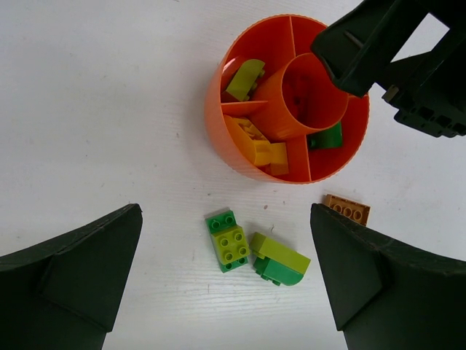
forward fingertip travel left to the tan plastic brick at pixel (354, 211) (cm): 11.8
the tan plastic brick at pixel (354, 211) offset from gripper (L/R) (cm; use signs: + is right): 16.2
